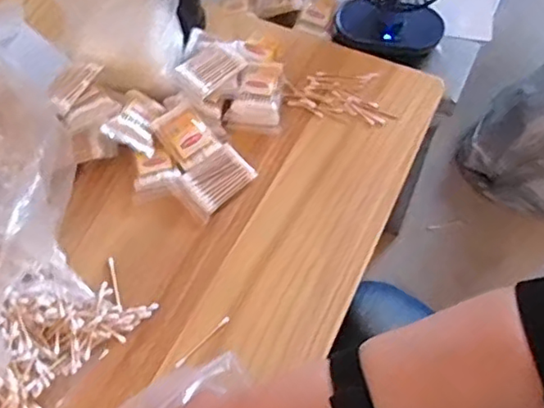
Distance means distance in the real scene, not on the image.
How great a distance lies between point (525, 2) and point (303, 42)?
0.952m

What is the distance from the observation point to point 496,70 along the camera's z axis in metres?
1.389

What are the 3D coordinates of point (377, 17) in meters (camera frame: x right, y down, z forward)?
(0.146, -0.259, 0.835)

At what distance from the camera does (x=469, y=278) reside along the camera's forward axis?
4.031ft

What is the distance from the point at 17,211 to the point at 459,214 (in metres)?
0.935

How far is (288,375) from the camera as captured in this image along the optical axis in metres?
0.625

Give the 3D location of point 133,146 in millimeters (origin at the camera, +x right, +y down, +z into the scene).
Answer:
(-159, -66, 687)

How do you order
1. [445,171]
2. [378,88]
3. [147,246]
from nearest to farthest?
[147,246] < [378,88] < [445,171]

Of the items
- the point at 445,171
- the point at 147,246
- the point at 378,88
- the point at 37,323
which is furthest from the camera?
the point at 445,171

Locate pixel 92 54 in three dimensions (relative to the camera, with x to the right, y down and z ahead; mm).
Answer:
(-211, -176, 710)

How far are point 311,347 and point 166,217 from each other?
21.8 centimetres

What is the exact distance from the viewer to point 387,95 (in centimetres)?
76.6

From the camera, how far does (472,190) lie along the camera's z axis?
4.159 ft

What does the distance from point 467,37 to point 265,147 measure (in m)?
0.370

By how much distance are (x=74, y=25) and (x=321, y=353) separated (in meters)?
0.455

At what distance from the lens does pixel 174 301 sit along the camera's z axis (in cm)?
63.9

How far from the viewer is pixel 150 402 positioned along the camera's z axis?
453 millimetres

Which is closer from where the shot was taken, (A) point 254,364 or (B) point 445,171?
(A) point 254,364

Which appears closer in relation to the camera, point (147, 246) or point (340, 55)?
point (147, 246)

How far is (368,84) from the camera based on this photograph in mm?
773

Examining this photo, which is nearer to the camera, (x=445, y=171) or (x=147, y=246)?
(x=147, y=246)

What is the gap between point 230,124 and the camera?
0.733 m

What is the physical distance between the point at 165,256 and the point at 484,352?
400mm
